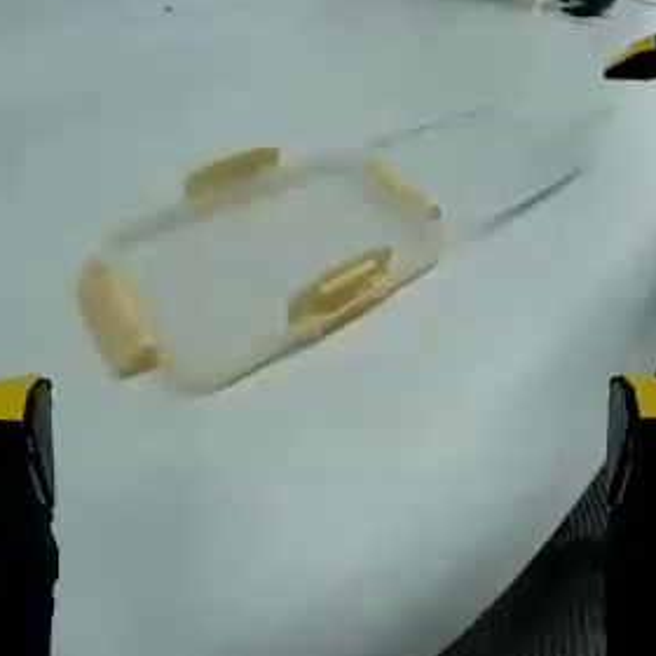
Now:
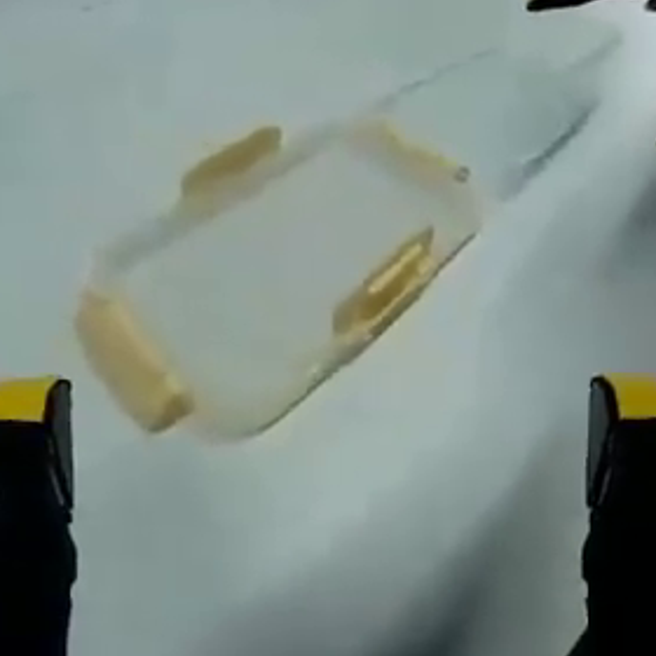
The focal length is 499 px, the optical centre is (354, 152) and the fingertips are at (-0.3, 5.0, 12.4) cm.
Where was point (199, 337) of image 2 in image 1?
[176, 309]
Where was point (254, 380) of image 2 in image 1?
[214, 350]
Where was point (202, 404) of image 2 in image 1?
[167, 362]
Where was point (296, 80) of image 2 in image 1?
[312, 110]
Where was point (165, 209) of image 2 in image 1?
[168, 204]
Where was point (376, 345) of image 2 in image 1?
[327, 340]
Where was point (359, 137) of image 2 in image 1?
[353, 168]
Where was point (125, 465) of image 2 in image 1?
[93, 400]
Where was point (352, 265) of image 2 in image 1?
[319, 272]
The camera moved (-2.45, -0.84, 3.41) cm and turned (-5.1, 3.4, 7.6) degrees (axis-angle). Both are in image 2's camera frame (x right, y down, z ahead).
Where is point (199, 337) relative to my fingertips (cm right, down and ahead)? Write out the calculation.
Match in image 1: (176, 309)
Lens distortion: large, but it has little effect on this depth
Corrected for the turn = (176, 309) rotated by (5.1, -3.4, -7.6) degrees = (167, 288)
Disparity in y = 288 - 337 = -49 px
Pixels from centre = 288 - 152 = 136 px
Depth = (focal length * move down - pixels from centre * move ahead) / disparity = (499 * (-0.84) - 136 * 3.41) / (-49) = (-419.16 - 463.76) / (-49) = -882.92 / (-49) = 18.0 cm
Right of the camera ~ -6.1 cm
Down from the camera ~ 7.3 cm
Offset = (right, down, depth) - fingertips = (-6.1, 7.3, 18.0) - (-0.3, 5.0, 12.4) = (-5.8, 2.3, 5.6) cm
Would closing now pinch that exact spot? no
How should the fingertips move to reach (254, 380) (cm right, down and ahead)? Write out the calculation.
Match in image 1: (214, 350)
Lens distortion: large, but it has little effect on this depth
Corrected for the turn = (214, 350) rotated by (5.1, -3.4, -7.6) degrees = (211, 321)
Disparity in y = 321 - 380 = -59 px
Pixels from centre = 321 - 152 = 169 px
Depth = (focal length * move down - pixels from centre * move ahead) / disparity = (499 * (-0.84) - 169 * 3.41) / (-59) = (-419.16 - 576.29) / (-59) = -995.45 / (-59) = 16.9 cm
Right of the camera ~ -3.7 cm
Down from the camera ~ 8.5 cm
Offset = (right, down, depth) - fingertips = (-3.7, 8.5, 16.9) - (-0.3, 5.0, 12.4) = (-3.4, 3.5, 4.5) cm
Would closing now pinch that exact spot? no
